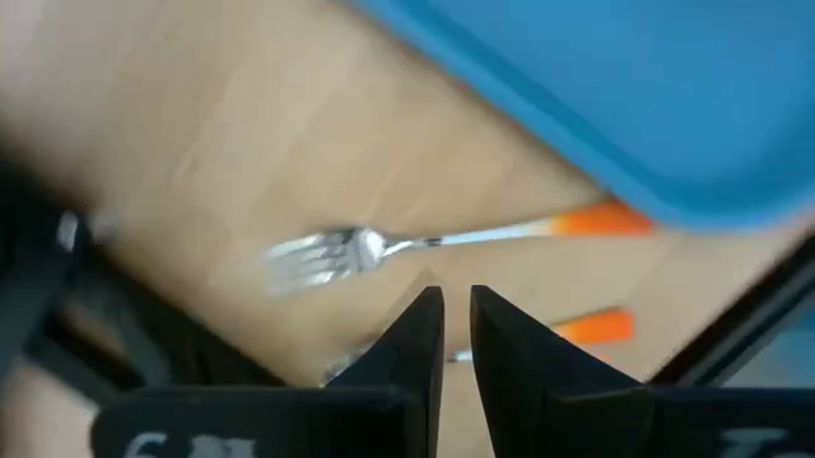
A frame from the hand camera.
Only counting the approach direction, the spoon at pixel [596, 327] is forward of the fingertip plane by 10.7 cm.
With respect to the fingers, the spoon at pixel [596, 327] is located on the right.
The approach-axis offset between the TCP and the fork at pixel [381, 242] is 11.8 cm.
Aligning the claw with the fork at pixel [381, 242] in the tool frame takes 2.7 cm to the left and 2.8 cm down.
